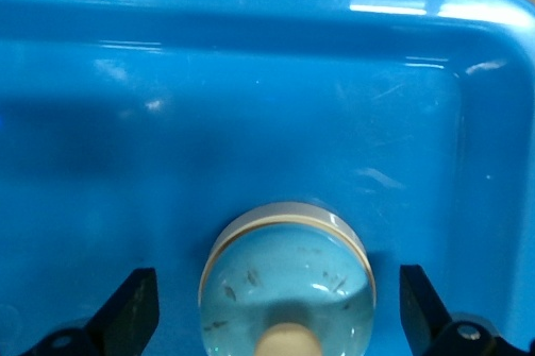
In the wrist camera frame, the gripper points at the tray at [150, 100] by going up.
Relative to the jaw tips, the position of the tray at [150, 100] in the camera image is higher.
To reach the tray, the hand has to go left.
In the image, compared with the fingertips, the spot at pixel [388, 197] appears higher.
